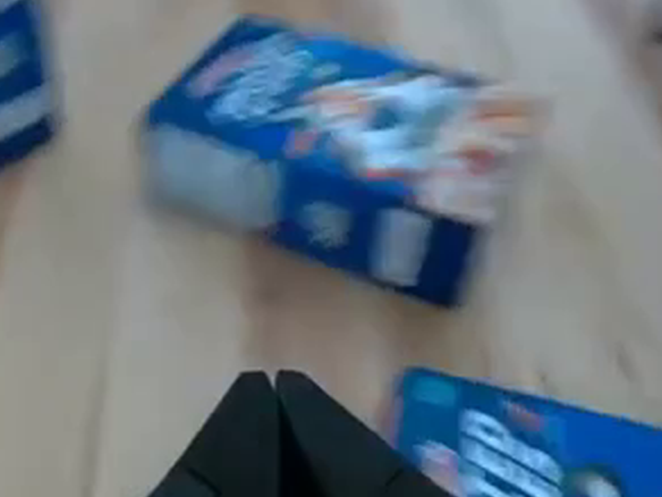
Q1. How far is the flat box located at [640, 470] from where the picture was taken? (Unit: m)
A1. 0.175

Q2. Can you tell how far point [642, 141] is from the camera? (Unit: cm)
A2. 32.8

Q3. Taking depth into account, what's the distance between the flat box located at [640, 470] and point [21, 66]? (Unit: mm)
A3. 238

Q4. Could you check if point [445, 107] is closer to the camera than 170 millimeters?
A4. No.

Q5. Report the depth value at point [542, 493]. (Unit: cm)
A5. 16.8

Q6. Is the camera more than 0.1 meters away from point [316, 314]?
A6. Yes.

